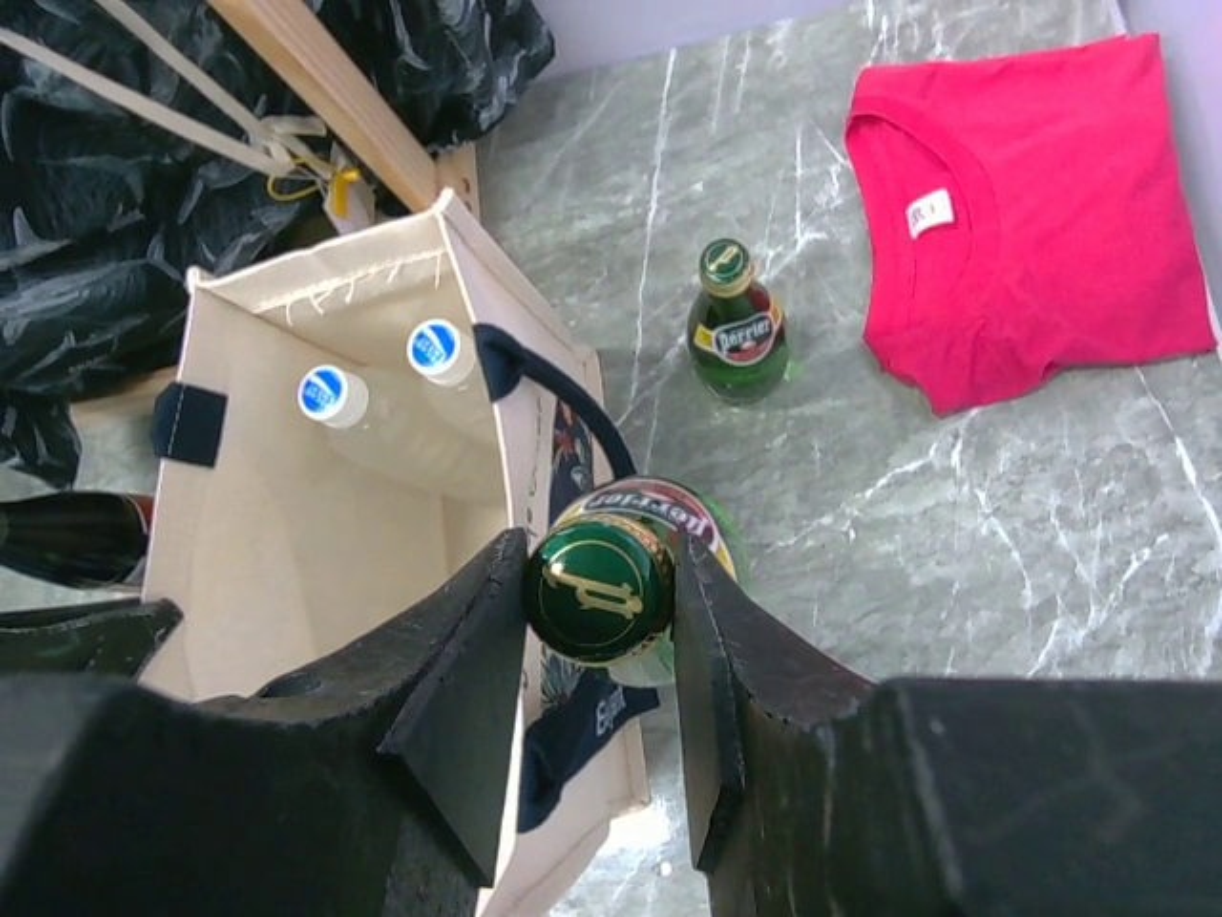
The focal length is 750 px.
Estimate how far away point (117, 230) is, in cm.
48.3
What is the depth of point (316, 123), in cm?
51.6
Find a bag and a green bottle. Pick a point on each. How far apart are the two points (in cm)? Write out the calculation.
Bag: pixel (287, 549), depth ≈ 42.8 cm
Green bottle: pixel (600, 574), depth ≈ 11.7 cm
Gap in the image plane ≈ 19.3 cm
Depth gap = 42.8 − 11.7 = 31.1 cm
Straight-line distance = √(gap in the image plane² + depth gap²) = √(19.3² + 31.1²) = 36.6 cm
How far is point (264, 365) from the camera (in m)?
0.406
